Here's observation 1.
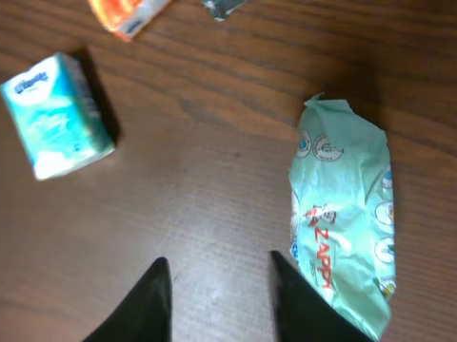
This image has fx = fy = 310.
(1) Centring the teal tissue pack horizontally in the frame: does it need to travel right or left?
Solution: Right.
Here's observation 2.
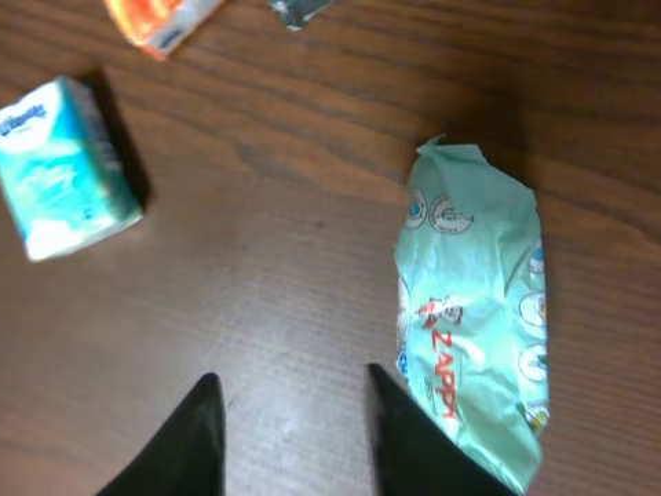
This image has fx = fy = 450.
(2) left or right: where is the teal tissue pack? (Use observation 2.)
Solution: Left.
